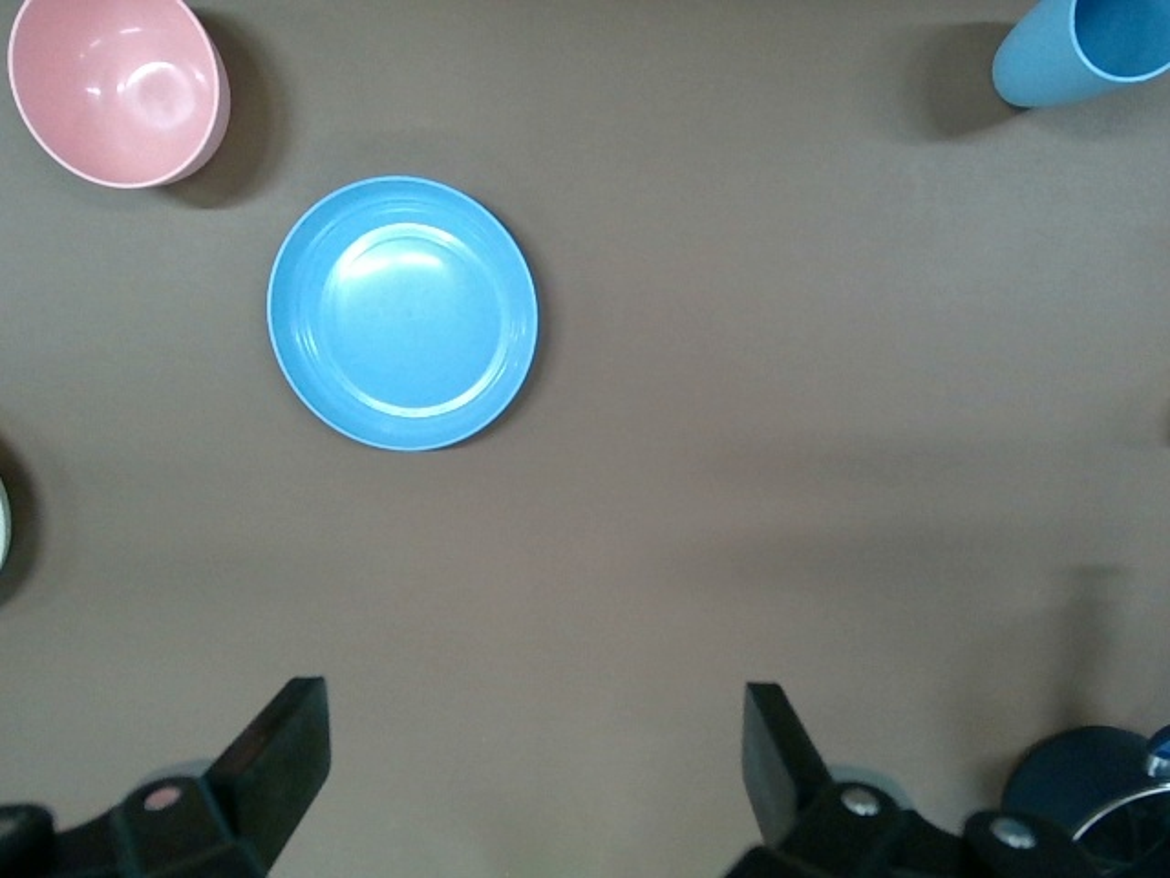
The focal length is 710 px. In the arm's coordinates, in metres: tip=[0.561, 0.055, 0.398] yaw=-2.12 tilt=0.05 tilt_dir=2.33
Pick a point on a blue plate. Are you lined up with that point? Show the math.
Blue plate: at (404, 311)
Spot straight below the gripper: (577, 433)
Gap right in the picture ≈ -0.129 m
Gap up in the picture ≈ 0.096 m
Picture right, in the arm's axes = (cos(yaw), sin(yaw)) = (cos(-2.12), sin(-2.12)) = (-0.522, -0.853)
Picture up, in the arm's axes = (-sin(yaw), cos(yaw)) = (0.853, -0.522)
Move = gap right × picture right + gap up × picture up = -0.129 × (-0.522, -0.853) + 0.096 × (0.853, -0.522) = (0.149, 0.060) m
New position = tip + move = (0.561, 0.055) + (0.149, 0.060) = (0.710, 0.115) m
Distance to move = √(0.149² + 0.060²) = 0.161 m
Lined up (within 0.02 m)? 0.161 ≥ 0.02, so no
